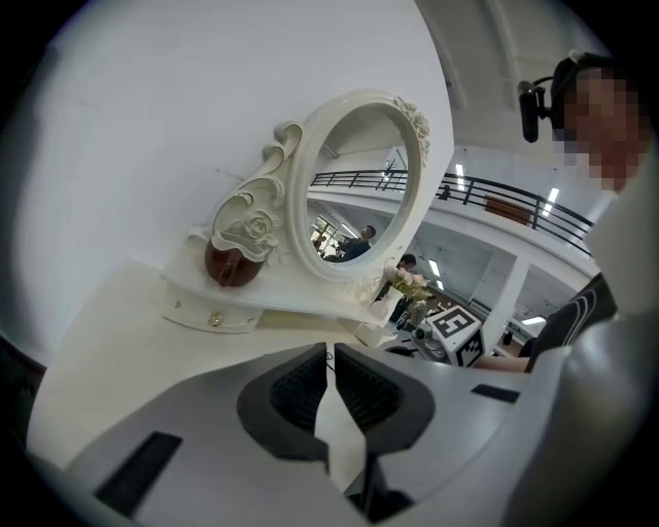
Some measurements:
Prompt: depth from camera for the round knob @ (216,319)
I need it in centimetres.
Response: Close to 20.5 cm.

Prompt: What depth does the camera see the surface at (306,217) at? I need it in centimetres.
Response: 35.8 cm or so.

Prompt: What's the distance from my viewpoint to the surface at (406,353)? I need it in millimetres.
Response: Its depth is about 217 mm.

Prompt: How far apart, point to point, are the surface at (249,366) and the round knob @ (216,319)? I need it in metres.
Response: Looks like 0.197 m.

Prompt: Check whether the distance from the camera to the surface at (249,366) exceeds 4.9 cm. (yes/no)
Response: yes

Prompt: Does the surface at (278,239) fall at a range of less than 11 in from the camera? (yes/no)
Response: no

